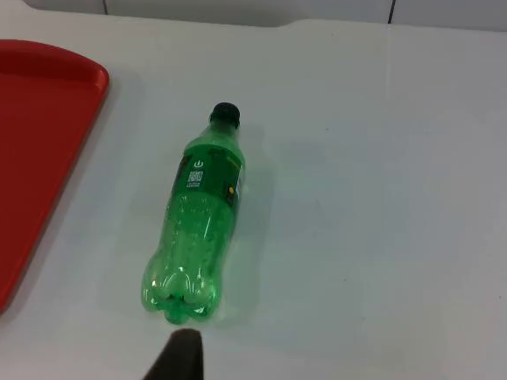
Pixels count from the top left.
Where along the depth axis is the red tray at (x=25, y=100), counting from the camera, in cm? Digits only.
63.0
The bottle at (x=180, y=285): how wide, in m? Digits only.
0.060
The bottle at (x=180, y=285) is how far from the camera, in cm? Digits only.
40.9
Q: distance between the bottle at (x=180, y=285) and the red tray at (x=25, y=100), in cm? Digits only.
35.4
